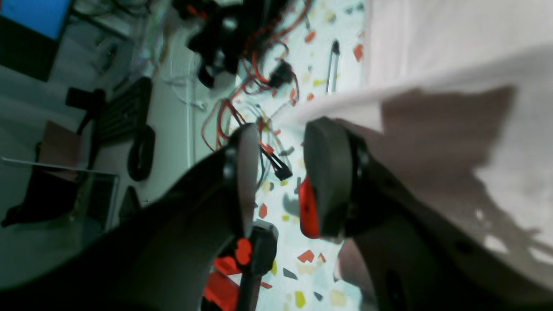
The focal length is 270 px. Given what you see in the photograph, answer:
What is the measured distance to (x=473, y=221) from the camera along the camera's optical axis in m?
0.126

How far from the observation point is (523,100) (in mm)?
120

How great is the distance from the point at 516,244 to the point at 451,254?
0.095 m

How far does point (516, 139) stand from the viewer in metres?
0.119

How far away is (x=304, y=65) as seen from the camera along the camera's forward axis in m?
0.257

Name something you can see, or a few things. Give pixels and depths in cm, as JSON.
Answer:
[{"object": "T-shirt", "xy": [465, 41], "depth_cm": 14.7}]

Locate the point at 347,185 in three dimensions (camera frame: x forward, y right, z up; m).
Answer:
(0.085, 0.023, -0.010)

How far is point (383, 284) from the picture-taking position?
0.078 meters

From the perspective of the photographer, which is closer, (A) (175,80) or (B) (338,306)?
(B) (338,306)

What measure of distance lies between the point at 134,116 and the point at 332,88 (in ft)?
1.664

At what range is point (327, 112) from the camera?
218 mm

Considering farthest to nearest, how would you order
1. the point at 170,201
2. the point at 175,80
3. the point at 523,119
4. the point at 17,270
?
the point at 17,270, the point at 175,80, the point at 523,119, the point at 170,201

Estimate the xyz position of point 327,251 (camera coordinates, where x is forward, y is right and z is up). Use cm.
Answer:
(19.0, 3.8, -7.0)

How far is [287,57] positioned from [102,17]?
2.820ft

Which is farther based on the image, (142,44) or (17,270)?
(17,270)

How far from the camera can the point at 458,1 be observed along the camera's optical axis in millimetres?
154

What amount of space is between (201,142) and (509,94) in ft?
1.091

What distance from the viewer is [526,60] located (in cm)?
12.2
